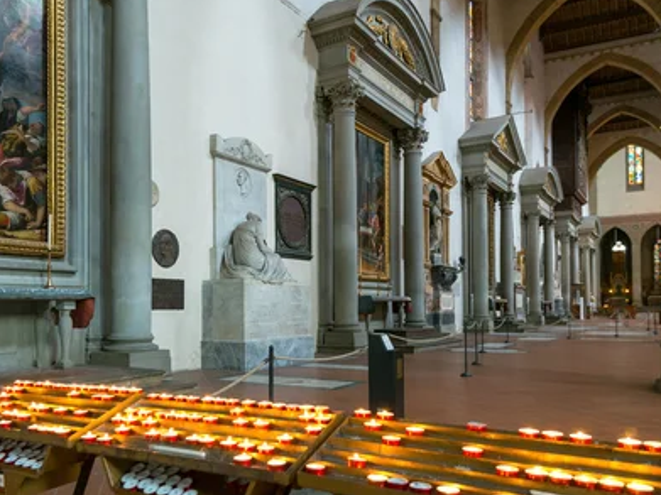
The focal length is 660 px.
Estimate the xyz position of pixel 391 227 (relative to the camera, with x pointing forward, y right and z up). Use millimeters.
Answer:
(16691, 1495, 506)

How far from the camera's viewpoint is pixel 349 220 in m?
13.4

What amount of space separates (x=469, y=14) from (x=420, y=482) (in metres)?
23.9

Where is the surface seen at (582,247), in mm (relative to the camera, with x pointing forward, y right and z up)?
(45710, 16710, 5)

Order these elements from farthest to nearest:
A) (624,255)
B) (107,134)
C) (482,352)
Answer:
(624,255) → (482,352) → (107,134)

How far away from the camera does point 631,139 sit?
46578 millimetres

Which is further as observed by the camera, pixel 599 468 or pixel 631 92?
pixel 631 92

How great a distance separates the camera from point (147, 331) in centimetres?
807

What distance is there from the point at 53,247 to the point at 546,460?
6800 millimetres

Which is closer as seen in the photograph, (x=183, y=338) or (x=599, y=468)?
(x=599, y=468)

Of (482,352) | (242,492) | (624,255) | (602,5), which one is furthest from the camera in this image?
(624,255)

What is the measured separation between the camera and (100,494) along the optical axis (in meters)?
3.92

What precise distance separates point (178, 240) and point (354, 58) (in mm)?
6162

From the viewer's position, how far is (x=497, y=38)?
2727cm

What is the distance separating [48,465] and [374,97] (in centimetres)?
1308

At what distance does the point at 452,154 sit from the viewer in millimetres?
21276

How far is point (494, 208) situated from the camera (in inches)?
971

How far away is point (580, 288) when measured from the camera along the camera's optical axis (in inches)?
1579

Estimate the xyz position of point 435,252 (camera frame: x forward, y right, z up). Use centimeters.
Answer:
(1923, 296, -14)

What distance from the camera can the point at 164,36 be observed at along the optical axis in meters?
9.24

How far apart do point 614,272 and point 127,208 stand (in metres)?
51.3

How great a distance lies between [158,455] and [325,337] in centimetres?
1141

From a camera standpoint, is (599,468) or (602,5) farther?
(602,5)
